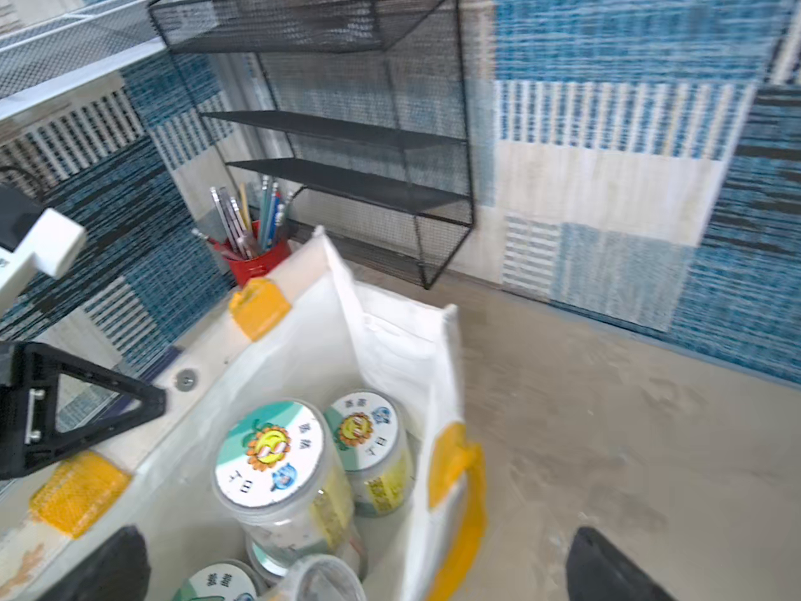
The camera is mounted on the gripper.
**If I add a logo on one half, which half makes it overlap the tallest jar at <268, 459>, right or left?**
Left

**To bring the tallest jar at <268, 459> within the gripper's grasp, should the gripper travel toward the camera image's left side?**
Yes

